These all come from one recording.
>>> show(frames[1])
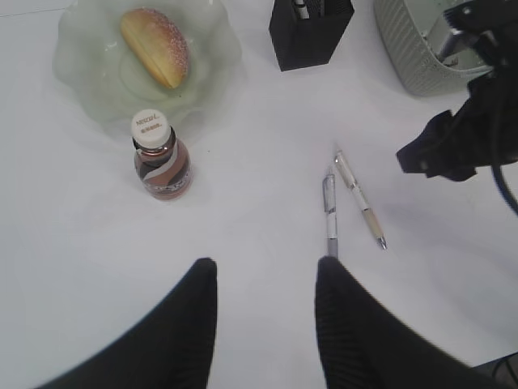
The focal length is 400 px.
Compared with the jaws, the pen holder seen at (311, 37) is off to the right.
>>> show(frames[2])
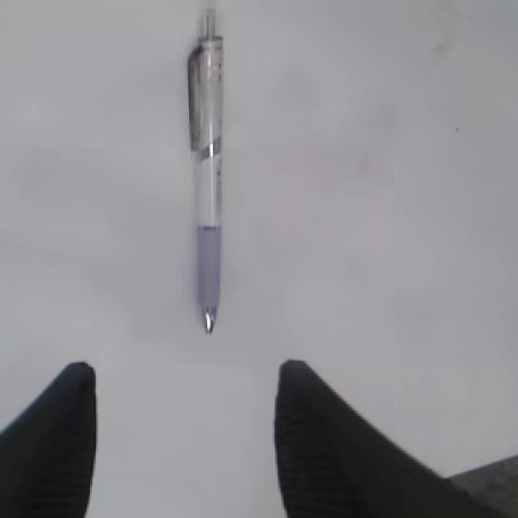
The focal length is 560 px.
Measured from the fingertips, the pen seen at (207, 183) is one hundred fifty-six millimetres away.
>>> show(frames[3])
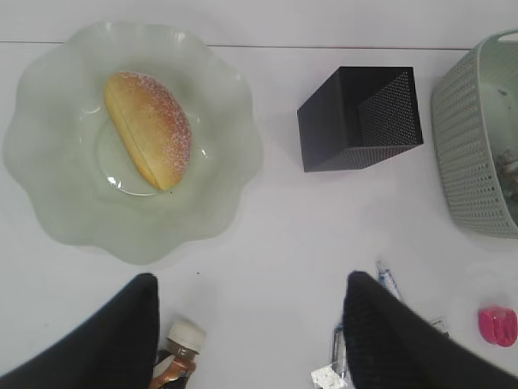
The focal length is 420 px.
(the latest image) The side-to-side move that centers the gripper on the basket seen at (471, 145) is two hundred twenty-two millimetres right.
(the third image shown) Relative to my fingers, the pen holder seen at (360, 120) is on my right.
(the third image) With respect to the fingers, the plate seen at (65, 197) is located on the left.
